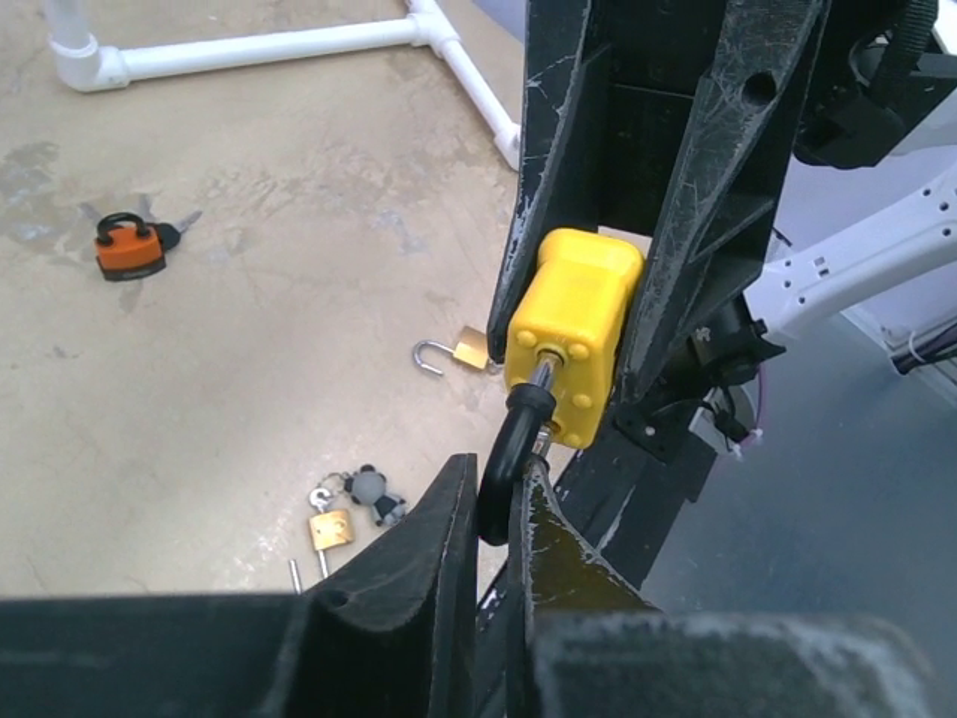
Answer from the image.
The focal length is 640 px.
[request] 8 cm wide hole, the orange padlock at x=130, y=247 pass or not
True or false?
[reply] true
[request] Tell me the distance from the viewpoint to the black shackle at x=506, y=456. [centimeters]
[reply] 13
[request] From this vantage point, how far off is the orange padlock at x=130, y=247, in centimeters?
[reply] 49
